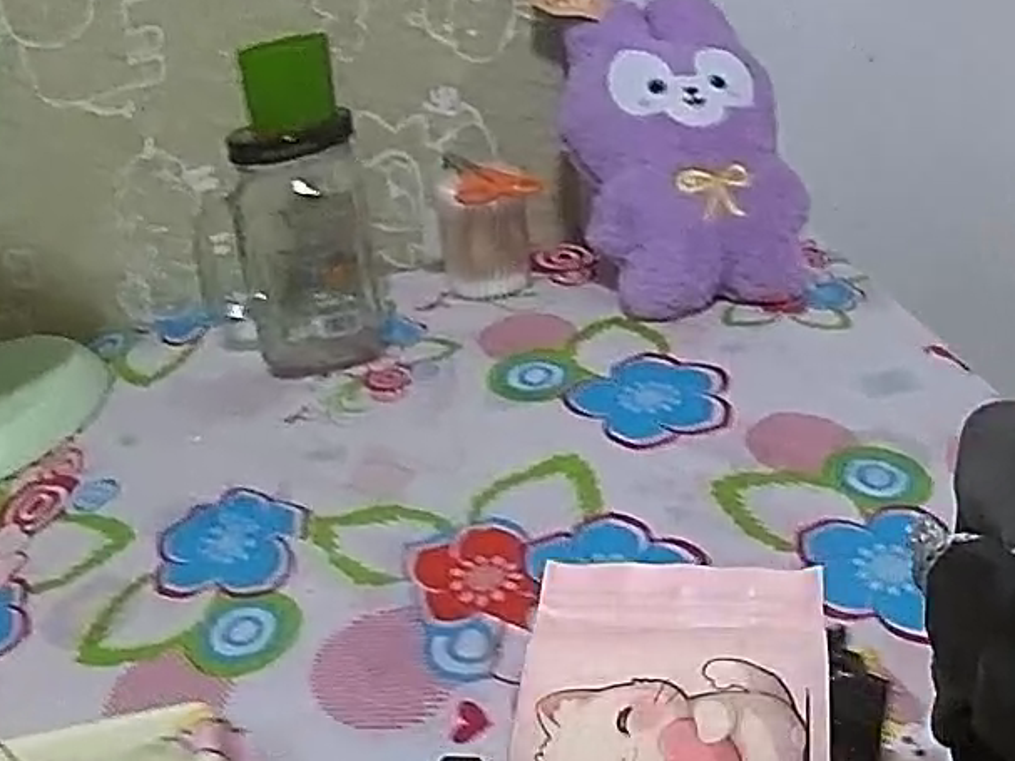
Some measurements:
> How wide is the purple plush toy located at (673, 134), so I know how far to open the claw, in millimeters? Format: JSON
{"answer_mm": 121}
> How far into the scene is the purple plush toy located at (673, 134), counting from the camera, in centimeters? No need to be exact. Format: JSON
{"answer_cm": 58}
